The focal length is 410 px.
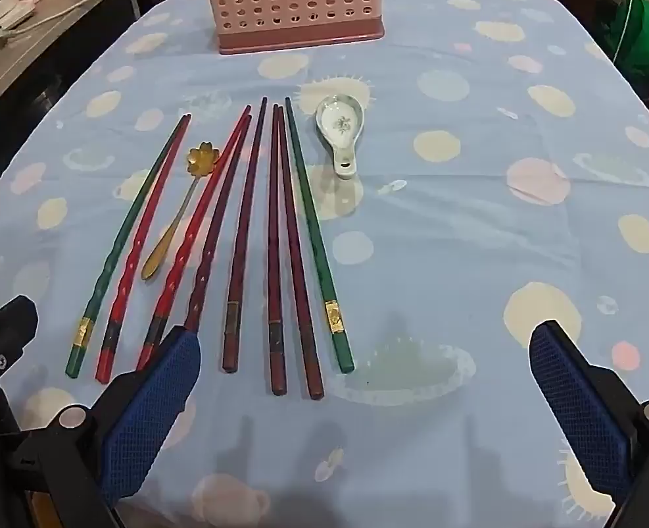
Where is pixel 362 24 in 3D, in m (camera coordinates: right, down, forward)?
(0.036, -0.249, 0.373)

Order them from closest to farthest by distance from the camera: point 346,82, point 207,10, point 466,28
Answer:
point 346,82 < point 466,28 < point 207,10

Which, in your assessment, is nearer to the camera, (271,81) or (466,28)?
(271,81)

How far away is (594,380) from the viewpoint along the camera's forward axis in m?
0.07

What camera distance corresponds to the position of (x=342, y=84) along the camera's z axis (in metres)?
0.34

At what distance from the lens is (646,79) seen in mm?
684

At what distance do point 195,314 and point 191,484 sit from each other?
0.10 m

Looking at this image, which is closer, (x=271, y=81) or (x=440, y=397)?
(x=440, y=397)

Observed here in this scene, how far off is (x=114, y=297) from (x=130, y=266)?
0.02 meters

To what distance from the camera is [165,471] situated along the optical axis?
0.18m

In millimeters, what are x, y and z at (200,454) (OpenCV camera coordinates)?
(-64, 98, 185)

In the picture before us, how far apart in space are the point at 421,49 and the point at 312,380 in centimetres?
33.6

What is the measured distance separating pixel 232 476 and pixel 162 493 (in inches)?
1.60

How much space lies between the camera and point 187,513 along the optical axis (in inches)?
6.68

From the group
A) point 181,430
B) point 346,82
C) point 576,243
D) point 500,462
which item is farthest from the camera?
point 346,82

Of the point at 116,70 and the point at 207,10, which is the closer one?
the point at 116,70

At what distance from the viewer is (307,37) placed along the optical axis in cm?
38.2

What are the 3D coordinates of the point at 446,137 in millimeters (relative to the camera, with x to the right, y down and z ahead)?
(92, -94, 287)

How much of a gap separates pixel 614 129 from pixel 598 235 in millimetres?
137

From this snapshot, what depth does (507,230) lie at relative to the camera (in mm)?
237

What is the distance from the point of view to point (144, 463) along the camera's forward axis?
7.8cm

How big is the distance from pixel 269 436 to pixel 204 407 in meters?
0.04

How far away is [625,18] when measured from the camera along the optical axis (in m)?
0.62
